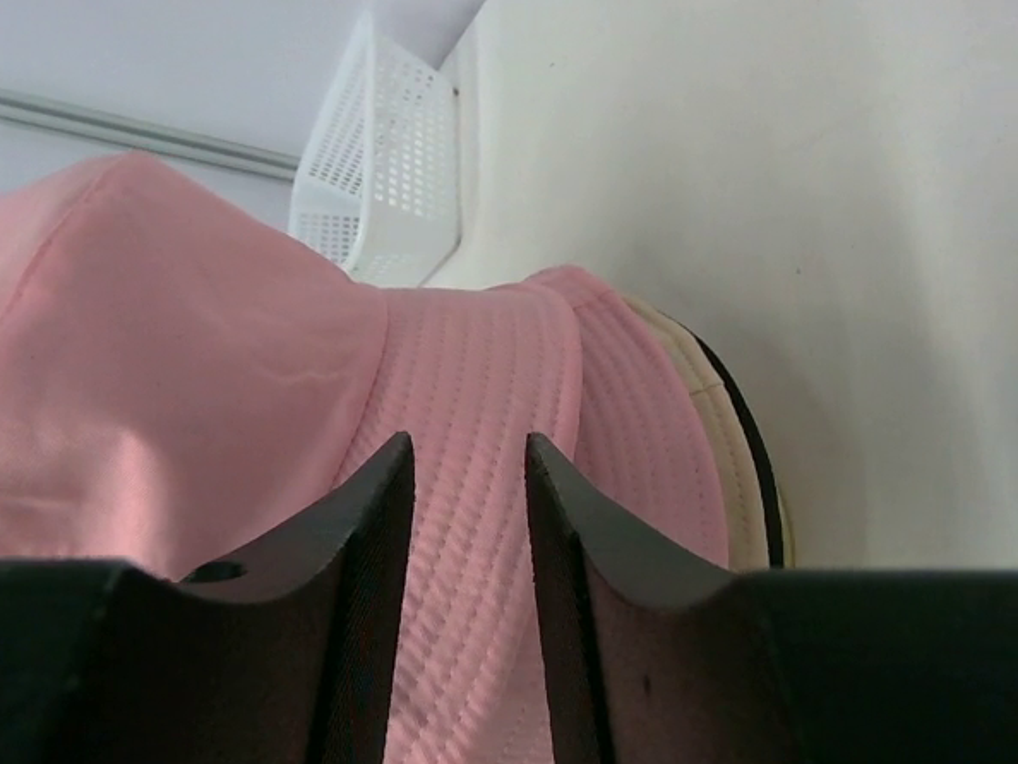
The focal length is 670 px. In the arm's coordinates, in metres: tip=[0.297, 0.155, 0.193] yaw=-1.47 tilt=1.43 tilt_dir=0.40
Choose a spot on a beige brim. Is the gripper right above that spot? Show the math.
Beige brim: pixel (713, 418)
Where the gripper would land: (956, 493)
Gap right in the image ≈ -0.020 m
Gap up in the image ≈ 0.021 m
Image right, in the arm's axes = (cos(yaw), sin(yaw)) = (cos(-1.47), sin(-1.47)) = (0.101, -0.995)
Image up, in the arm's axes = (-sin(yaw), cos(yaw)) = (0.995, 0.101)
Move = gap right × image right + gap up × image up = -0.020 × (0.101, -0.995) + 0.021 × (0.995, 0.101) = (0.019, 0.022) m
New position = tip + move = (0.297, 0.155) + (0.019, 0.022) = (0.316, 0.177) m
Distance to move = √(0.019² + 0.022²) = 0.029 m
Lined up (within 0.02 m)? 0.029 ≥ 0.02, so no
